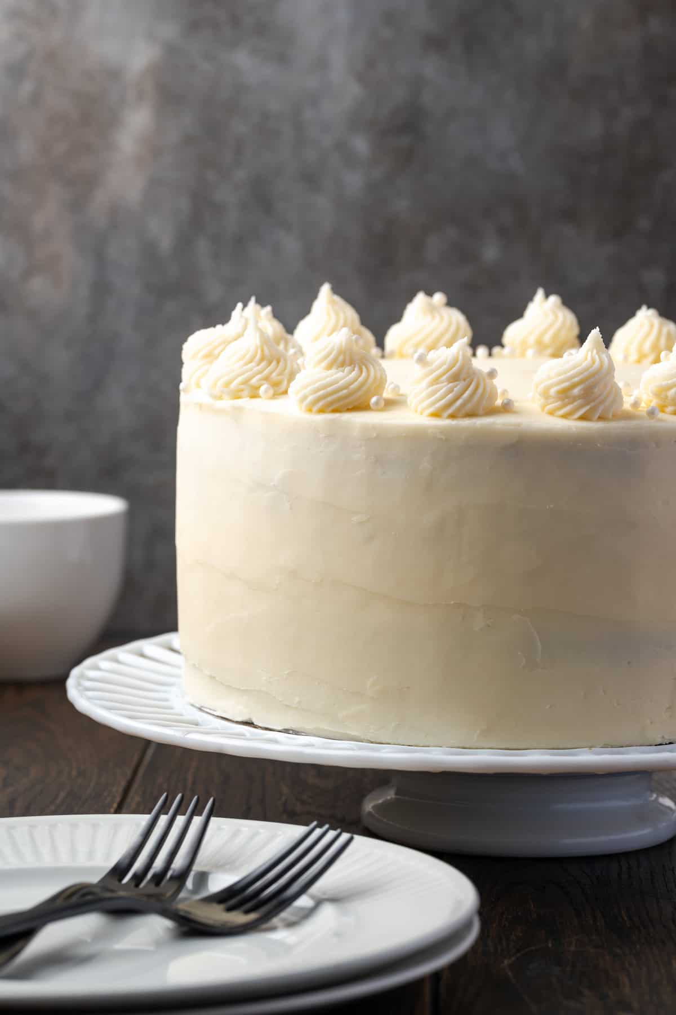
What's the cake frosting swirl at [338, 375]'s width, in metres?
around 0.026 metres
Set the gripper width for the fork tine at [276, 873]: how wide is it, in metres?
around 0.003 metres
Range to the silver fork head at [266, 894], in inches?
around 21.6 inches
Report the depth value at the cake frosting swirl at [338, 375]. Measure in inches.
around 27.8 inches
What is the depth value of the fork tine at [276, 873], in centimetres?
around 55.9 centimetres
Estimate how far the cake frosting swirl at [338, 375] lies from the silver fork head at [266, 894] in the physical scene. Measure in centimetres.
around 21.6 centimetres
